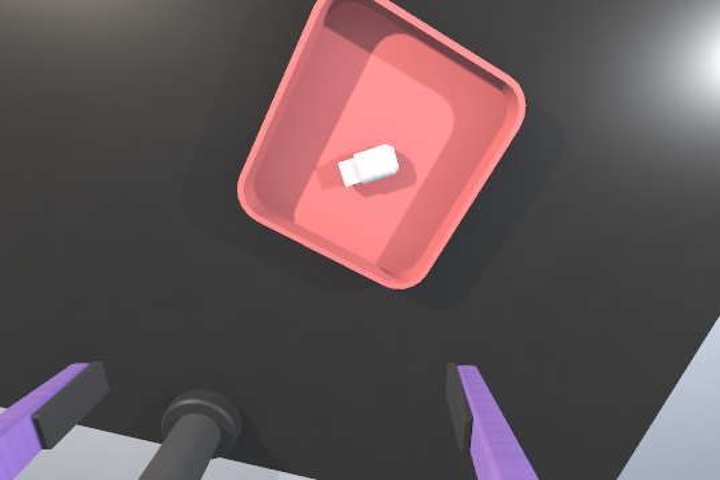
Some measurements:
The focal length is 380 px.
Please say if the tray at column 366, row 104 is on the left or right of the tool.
Right
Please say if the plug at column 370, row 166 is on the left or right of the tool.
Right
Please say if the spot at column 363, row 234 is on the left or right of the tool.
Right
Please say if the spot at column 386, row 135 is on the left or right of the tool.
Right
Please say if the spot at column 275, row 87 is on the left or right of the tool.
Left
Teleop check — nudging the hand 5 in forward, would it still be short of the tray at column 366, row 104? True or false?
True
